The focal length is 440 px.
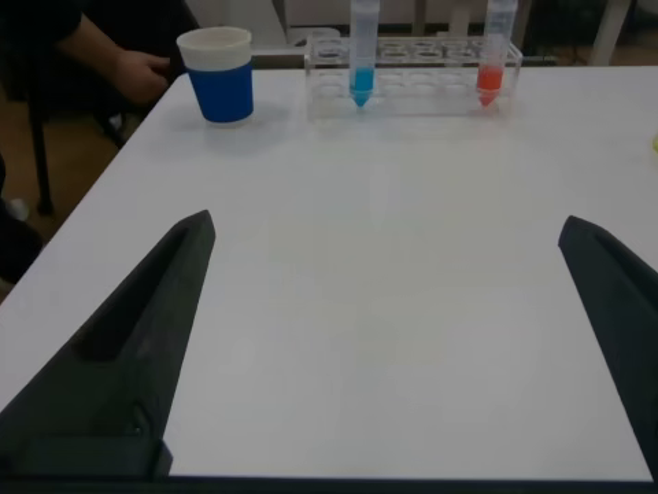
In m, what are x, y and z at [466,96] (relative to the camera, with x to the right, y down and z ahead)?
(0.164, -0.179, 0.519)

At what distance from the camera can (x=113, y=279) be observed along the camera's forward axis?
33.4 centimetres

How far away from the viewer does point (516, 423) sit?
0.239 meters

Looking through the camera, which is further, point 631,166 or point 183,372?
point 631,166

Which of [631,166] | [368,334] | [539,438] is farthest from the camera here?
[631,166]

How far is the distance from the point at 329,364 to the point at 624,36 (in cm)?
367.0

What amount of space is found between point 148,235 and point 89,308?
0.259ft

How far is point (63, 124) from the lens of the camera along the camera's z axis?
2107mm

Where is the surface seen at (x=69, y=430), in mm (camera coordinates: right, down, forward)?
(-41, 29, 72)

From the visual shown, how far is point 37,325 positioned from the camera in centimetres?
30.4

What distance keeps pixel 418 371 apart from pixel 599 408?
10.3 cm

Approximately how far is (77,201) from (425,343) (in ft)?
5.549

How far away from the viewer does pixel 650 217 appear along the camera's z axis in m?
0.365

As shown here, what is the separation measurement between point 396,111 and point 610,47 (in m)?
1.675

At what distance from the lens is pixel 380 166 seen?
43.8 centimetres

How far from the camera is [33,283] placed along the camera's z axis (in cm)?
33.4

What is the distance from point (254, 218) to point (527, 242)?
0.226 metres

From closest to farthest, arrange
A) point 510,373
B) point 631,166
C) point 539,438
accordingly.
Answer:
point 539,438, point 510,373, point 631,166

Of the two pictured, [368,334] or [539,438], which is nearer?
[539,438]

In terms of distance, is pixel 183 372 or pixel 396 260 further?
pixel 396 260

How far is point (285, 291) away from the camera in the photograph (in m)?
0.318

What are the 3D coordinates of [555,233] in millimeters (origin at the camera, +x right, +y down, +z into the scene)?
(186, -11, 355)

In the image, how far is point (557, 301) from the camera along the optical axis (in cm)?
30.1
